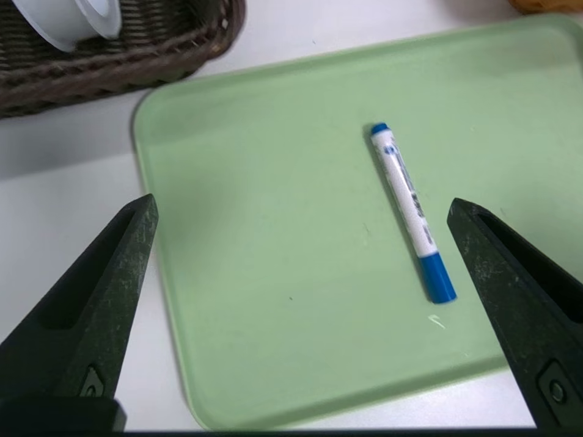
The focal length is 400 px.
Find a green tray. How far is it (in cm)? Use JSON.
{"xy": [313, 335], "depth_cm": 30.1}
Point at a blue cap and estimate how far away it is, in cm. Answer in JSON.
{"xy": [432, 267], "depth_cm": 29.6}
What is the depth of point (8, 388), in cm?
6.3
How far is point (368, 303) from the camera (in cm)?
30.5
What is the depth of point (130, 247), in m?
0.099
